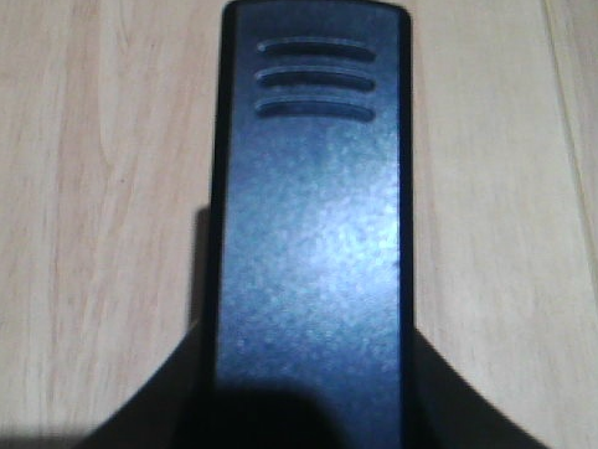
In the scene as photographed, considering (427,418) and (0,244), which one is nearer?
(427,418)

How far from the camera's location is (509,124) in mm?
197

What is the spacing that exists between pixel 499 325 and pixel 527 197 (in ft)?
0.136

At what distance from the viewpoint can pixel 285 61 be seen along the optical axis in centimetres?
8.7

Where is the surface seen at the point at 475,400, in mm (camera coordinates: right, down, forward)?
(25, 25, 87)

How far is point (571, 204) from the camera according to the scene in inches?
7.34

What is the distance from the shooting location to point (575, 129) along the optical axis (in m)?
0.197

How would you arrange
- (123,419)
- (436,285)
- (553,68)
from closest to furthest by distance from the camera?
(123,419), (436,285), (553,68)

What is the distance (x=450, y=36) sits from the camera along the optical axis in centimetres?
21.1

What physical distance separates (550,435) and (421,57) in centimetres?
12.3

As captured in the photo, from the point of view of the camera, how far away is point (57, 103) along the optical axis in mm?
198

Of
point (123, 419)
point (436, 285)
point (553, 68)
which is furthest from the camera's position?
point (553, 68)

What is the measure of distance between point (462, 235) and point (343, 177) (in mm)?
106

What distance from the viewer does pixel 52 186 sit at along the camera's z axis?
0.185 meters

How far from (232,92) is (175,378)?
43mm

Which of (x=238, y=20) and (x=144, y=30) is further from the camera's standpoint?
(x=144, y=30)

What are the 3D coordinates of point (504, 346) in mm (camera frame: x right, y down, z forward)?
(56, 34, 170)

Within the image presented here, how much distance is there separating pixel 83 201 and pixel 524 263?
13.1 centimetres

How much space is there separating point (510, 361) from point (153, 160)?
0.120 metres

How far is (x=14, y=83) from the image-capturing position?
19.9 cm

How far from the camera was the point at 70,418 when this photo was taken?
0.159 meters

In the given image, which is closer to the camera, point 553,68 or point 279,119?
point 279,119

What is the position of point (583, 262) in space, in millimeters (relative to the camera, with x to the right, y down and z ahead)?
(82, 11, 180)
